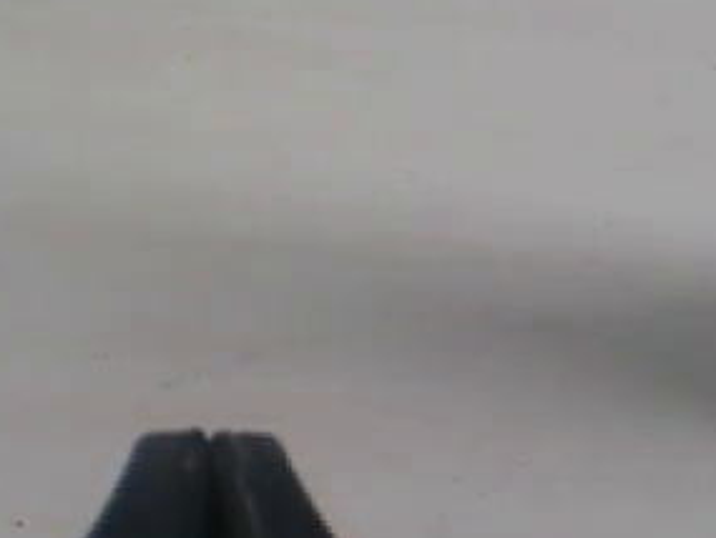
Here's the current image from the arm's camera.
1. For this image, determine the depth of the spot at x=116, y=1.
564 millimetres
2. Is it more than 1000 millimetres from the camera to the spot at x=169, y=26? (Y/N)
N
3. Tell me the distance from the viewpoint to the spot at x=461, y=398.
388 millimetres
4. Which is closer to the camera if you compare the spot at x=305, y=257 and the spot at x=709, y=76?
The spot at x=305, y=257
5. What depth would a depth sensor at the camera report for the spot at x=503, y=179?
485 millimetres
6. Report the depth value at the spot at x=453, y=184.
478 millimetres
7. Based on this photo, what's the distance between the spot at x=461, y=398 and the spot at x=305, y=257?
79 millimetres
